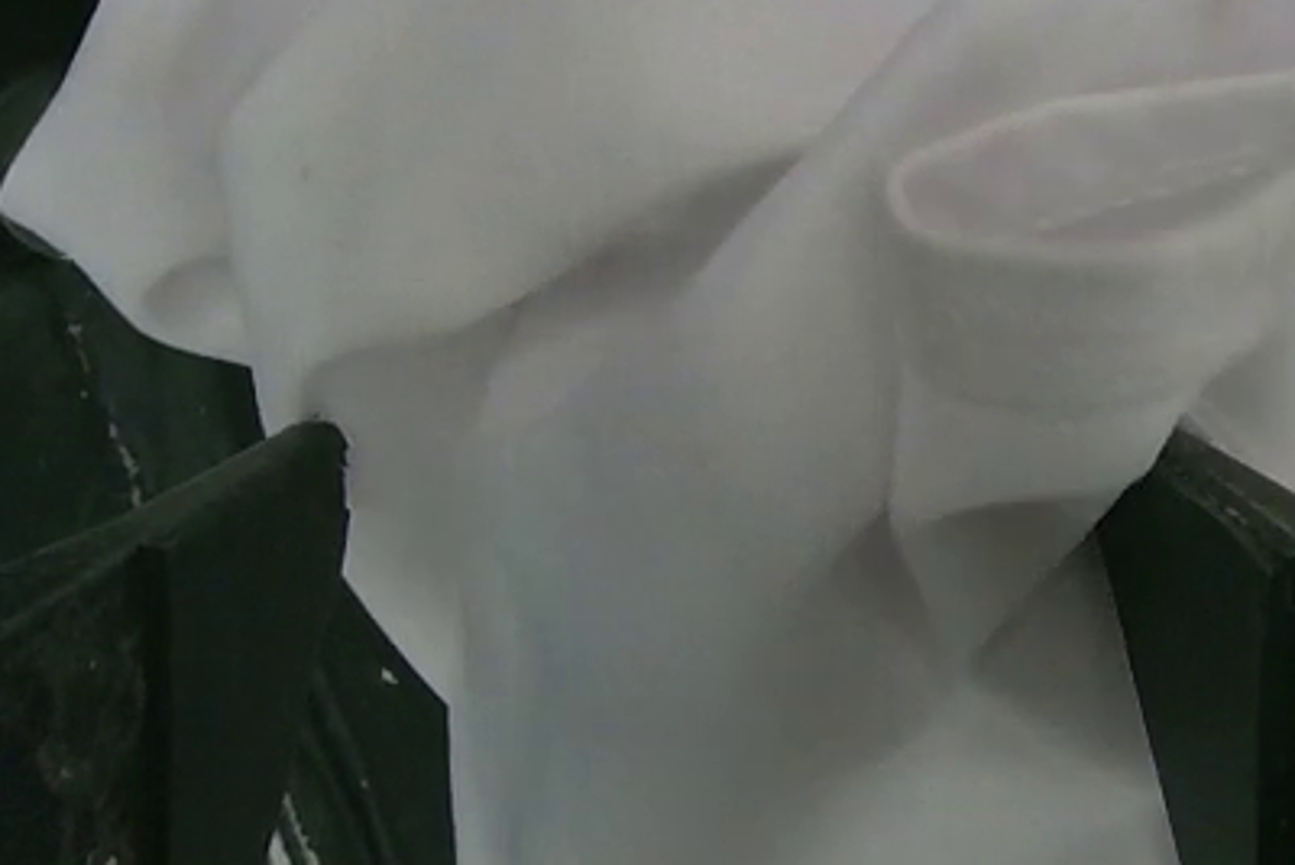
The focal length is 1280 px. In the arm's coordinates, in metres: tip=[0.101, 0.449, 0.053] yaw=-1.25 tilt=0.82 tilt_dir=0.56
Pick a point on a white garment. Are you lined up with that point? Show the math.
White garment: at (820, 8)
Going straight down, the gripper lands at: (721, 444)
Gap right in the picture ~ 0.013 m
Gap up in the picture ~ 0.048 m
Picture right, in the arm's axes = (cos(yaw), sin(yaw)) = (cos(-1.25), sin(-1.25)) = (0.315, -0.949)
Picture up, in the arm's axes = (-sin(yaw), cos(yaw)) = (0.949, 0.315)
Move = gap right * picture right + gap up * picture up = 0.013 * (0.315, -0.949) + 0.048 * (0.949, 0.315) = (0.050, 0.003) m
Goal = tip + move = (0.101, 0.449) + (0.050, 0.003) = (0.151, 0.452) m
Length of the move = sqrt(0.050**2 + 0.003**2) = 0.050 m
Lined up (within 0.02 m)? 0.050 >= 0.02, so no
